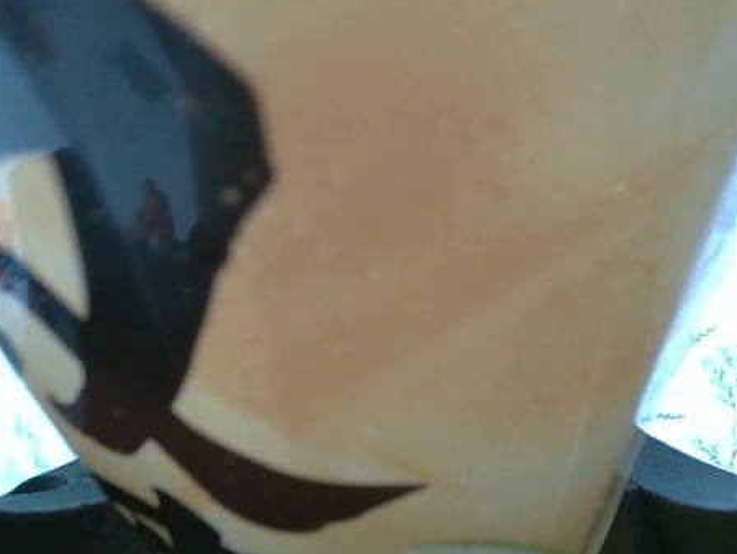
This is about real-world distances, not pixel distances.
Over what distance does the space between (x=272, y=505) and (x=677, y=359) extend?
0.250 m

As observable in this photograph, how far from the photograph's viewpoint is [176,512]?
0.066 metres

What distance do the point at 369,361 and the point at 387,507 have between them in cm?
1.7

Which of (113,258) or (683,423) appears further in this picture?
(683,423)

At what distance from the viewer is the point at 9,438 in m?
0.487

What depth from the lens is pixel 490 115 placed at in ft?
0.155

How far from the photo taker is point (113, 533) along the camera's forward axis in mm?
67

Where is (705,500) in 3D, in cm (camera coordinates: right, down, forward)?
(3.3, 2.2, 6.1)

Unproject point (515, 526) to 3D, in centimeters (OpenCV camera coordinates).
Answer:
(1.5, 2.6, 6.6)

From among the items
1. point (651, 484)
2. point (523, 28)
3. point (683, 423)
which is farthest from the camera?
point (683, 423)

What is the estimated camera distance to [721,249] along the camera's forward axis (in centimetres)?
25.2

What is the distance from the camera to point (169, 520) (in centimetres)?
6.8

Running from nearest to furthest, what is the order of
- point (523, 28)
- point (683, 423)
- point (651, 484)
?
point (523, 28), point (651, 484), point (683, 423)

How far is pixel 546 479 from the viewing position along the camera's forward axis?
64 mm

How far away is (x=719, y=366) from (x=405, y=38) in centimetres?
26.7

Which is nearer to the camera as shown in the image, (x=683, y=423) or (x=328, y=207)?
(x=328, y=207)

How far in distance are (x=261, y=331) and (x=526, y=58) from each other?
0.097ft

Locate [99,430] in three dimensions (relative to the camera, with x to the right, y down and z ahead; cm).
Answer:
(-2.6, 1.5, 6.3)

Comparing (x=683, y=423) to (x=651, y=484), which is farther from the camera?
(x=683, y=423)

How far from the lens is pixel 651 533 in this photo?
2.49 inches

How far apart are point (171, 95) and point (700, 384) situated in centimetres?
27.7

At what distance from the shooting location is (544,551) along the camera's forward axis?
69 millimetres

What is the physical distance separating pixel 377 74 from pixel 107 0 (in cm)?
1.9
